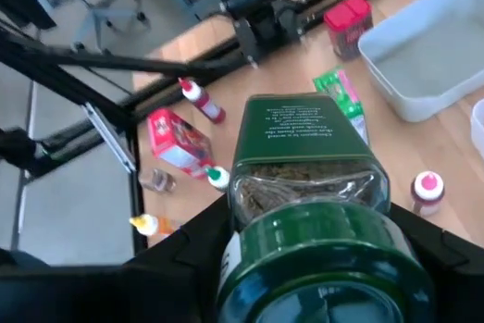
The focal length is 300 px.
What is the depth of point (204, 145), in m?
0.54
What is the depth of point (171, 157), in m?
0.46
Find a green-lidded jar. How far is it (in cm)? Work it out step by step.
Location: (321, 267)
Edge pixels: (222, 261), (417, 261)
Size in the image = 417 - 222 = 195 px
Actual size ≈ 3.7 cm
Depth = focal length · actual size / size in the image = 300 · 3.7 / 195 = 5.7 cm
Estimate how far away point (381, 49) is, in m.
0.47
